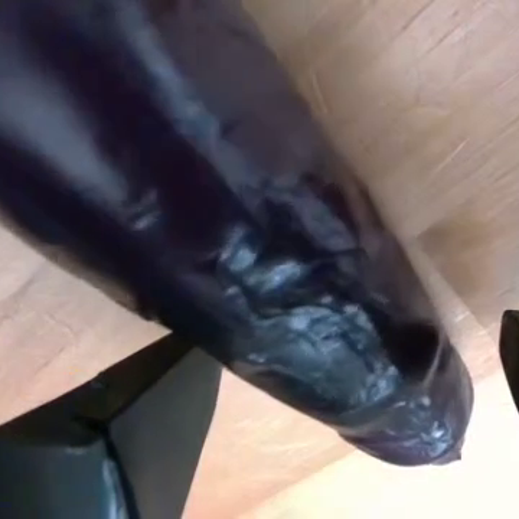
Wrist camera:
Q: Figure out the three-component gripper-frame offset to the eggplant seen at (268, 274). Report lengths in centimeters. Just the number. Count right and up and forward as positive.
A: (-1.6, 3.0, -3.3)
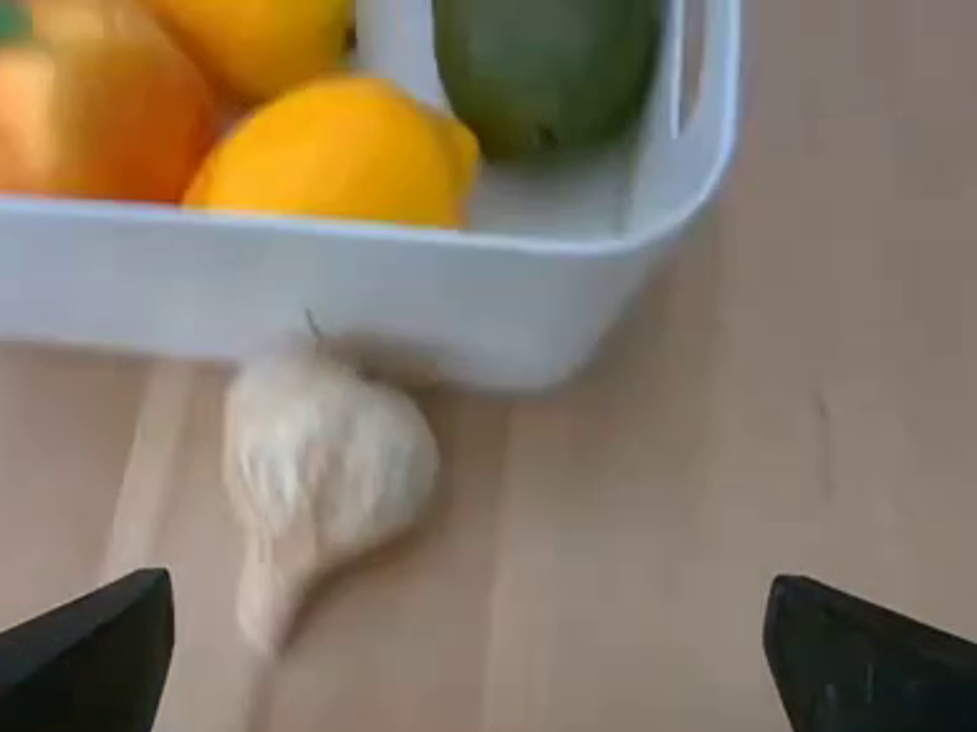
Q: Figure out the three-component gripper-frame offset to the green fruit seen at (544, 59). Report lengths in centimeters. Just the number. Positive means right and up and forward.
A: (2.0, 7.7, 9.7)
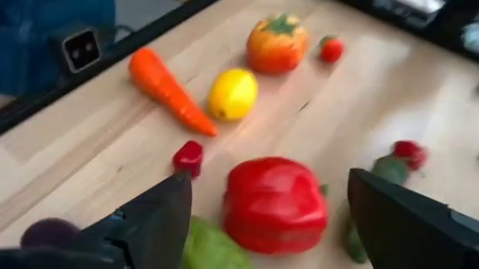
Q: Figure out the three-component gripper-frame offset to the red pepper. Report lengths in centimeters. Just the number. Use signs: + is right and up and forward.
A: (2.0, -7.9, 10.7)
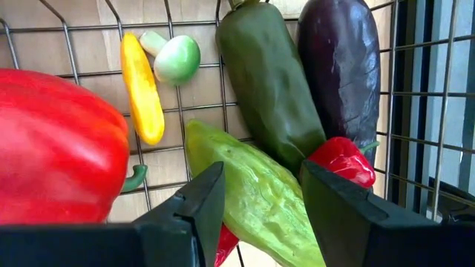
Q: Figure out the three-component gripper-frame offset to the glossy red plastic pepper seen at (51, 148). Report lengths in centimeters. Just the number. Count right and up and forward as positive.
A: (-7.7, 2.1, -1.8)
